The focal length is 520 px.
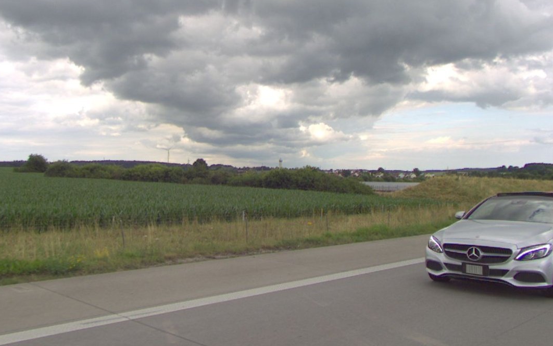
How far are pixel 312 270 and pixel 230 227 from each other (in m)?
19.6

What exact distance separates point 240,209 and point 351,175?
5086 centimetres

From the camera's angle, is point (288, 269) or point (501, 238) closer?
point (501, 238)

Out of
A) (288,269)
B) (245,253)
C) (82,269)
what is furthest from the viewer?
(245,253)

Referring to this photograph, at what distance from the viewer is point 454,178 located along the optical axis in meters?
75.6

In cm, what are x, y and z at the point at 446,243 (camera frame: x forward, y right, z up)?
(865, 261, -106)

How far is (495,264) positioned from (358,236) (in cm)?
753

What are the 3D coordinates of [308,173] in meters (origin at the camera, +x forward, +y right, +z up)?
(80.68, 4.62, -0.11)

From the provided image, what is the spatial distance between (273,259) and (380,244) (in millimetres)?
4342

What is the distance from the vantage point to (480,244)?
325 inches

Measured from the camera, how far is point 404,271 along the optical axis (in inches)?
377

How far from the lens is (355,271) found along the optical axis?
9.39 meters

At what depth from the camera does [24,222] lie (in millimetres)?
22746

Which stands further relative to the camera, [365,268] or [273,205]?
[273,205]

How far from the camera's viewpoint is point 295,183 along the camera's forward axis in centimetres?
8096

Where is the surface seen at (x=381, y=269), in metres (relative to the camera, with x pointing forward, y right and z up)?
(9.77, 1.86, -1.68)

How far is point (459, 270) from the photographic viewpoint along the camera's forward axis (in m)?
8.20

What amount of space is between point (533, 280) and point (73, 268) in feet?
23.0

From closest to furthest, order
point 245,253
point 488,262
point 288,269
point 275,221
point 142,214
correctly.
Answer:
point 488,262
point 288,269
point 245,253
point 142,214
point 275,221

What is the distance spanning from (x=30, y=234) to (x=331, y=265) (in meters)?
15.7

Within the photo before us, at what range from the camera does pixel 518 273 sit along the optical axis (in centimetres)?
781

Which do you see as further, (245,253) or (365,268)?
(245,253)

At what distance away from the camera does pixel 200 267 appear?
938cm
